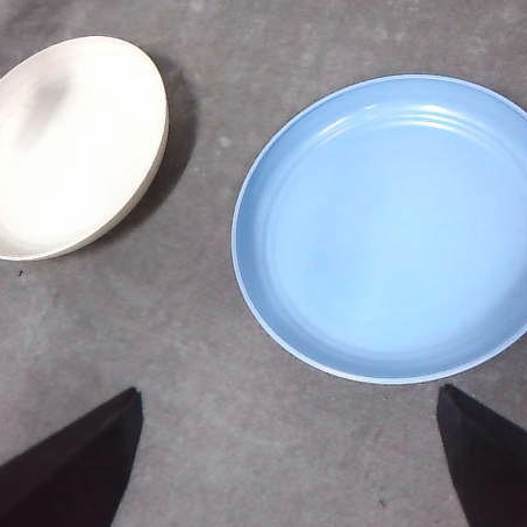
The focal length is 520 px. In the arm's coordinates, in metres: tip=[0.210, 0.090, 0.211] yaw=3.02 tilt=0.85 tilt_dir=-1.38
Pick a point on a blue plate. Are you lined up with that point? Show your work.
Blue plate: pixel (407, 227)
Spot straight below the gripper: (403, 470)
Offset right in the image: about 0.015 m
Offset up in the image: about 0.142 m
Image right, in the arm's axes = (cos(yaw), sin(yaw)) = (cos(3.02), sin(3.02)) = (-0.993, 0.121)
Image up, in the arm's axes = (-sin(yaw), cos(yaw)) = (-0.121, -0.993)
Move = offset right * image right + offset up * image up = 0.015 * (-0.993, 0.121) + 0.142 * (-0.121, -0.993) = (-0.032, -0.139) m
Goal = tip + move = (0.210, 0.090) + (-0.032, -0.139) = (0.178, -0.049) m
Length of the move = sqrt((-0.032)^2 + (-0.139)^2) = 0.143 m
Lined up (within 0.02 m)? 0.143 >= 0.02, so no
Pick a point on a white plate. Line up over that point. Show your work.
White plate: pixel (57, 144)
Spot straight below the gripper: (403, 470)
Offset right in the image: about -0.259 m
Offset up in the image: about 0.253 m
Image right, in the arm's axes = (cos(yaw), sin(yaw)) = (cos(3.02), sin(3.02)) = (-0.993, 0.121)
Image up, in the arm's axes = (-sin(yaw), cos(yaw)) = (-0.121, -0.993)
Move = offset right * image right + offset up * image up = -0.259 * (-0.993, 0.121) + 0.253 * (-0.121, -0.993) = (0.227, -0.283) m
Goal = tip + move = (0.210, 0.090) + (0.227, -0.283) = (0.437, -0.193) m
Length of the move = sqrt(0.227^2 + (-0.283)^2) = 0.363 m
Lined up before moving (within 0.02 m)? 0.363 >= 0.02, so no
